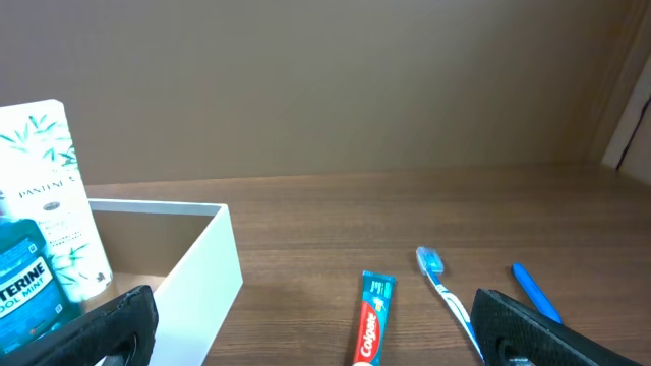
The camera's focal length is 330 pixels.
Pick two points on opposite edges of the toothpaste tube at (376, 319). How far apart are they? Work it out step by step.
Real size ~ 2.3 cm
Edge pixels: (360, 318), (385, 321)
Apparent size = sqrt((385 - 360)**2 + (321 - 318)**2) = 25 px
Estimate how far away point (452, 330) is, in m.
0.302
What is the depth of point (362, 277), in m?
0.372
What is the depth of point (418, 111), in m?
0.584
